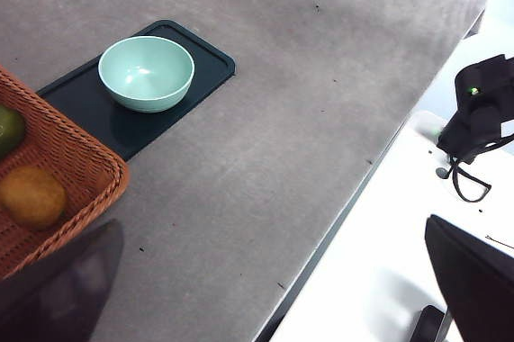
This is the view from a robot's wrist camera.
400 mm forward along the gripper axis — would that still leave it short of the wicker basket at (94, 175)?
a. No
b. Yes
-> a
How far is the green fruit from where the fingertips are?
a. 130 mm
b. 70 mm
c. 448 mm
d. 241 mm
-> c
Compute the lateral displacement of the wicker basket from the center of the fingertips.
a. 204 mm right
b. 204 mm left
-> b
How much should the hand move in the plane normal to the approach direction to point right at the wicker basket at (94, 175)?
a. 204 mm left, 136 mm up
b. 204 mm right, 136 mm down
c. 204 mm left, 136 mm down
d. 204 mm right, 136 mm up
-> c
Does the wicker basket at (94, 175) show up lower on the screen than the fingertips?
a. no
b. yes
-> a
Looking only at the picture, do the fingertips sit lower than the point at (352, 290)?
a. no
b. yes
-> a
